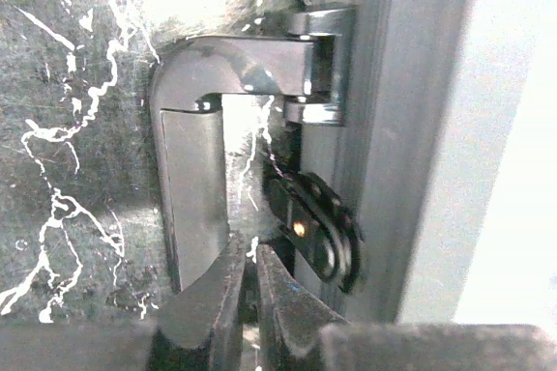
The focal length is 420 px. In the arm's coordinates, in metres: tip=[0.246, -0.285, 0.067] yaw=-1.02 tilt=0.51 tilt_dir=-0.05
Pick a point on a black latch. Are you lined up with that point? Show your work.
Black latch: at (320, 231)
Spot straight below the gripper: (231, 219)
Gap right in the image ≈ 0.024 m
Gap up in the image ≈ 0.009 m, ignoring height (the point only appears below the landing spot because of the viewpoint)
Image right, in the arm's axes = (cos(yaw), sin(yaw)) = (cos(-1.02), sin(-1.02)) = (0.523, -0.852)
Image up, in the arm's axes = (-sin(yaw), cos(yaw)) = (0.852, 0.523)
Move = gap right * image right + gap up * image up = 0.024 * (0.523, -0.852) + 0.009 * (0.852, 0.523) = (0.020, -0.016) m
Target = tip + move = (0.246, -0.285) + (0.020, -0.016) = (0.266, -0.301) m
Length of the move = sqrt(0.020^2 + (-0.016)^2) = 0.026 m
Lined up (within 0.02 m)? 0.026 >= 0.02, so no
